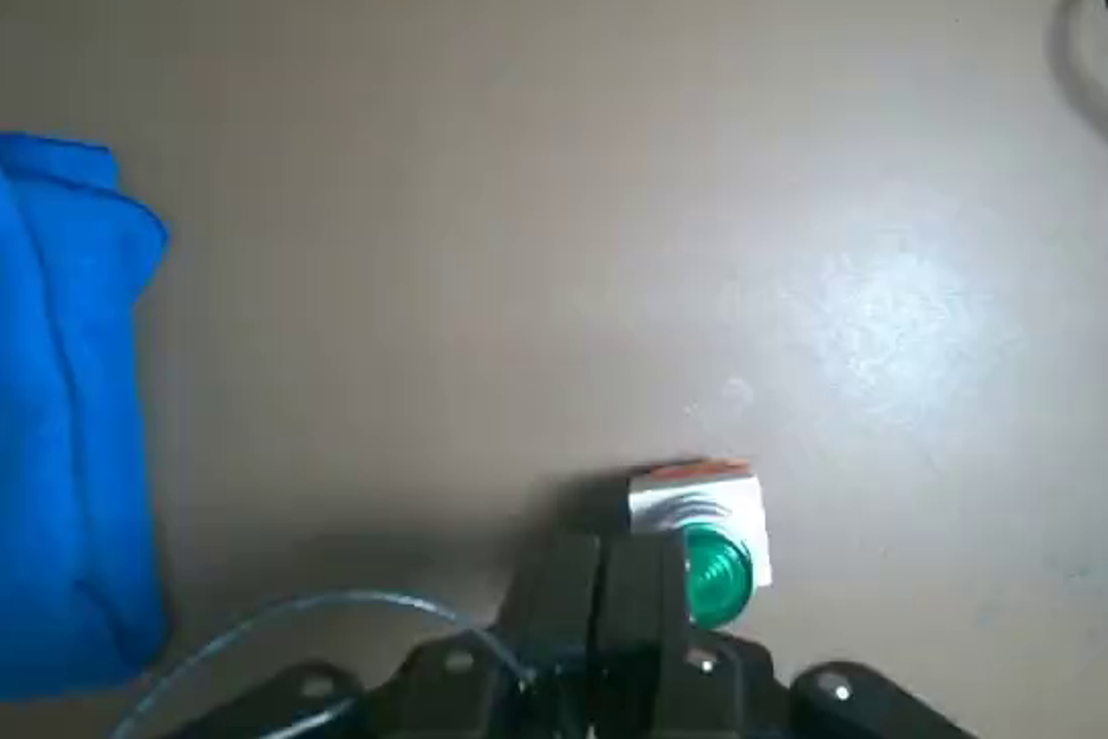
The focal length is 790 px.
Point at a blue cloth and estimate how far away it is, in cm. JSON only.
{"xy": [82, 613], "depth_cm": 24.3}
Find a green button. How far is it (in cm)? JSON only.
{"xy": [721, 578], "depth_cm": 19.1}
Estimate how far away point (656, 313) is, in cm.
26.3
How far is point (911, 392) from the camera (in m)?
0.263
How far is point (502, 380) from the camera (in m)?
0.264
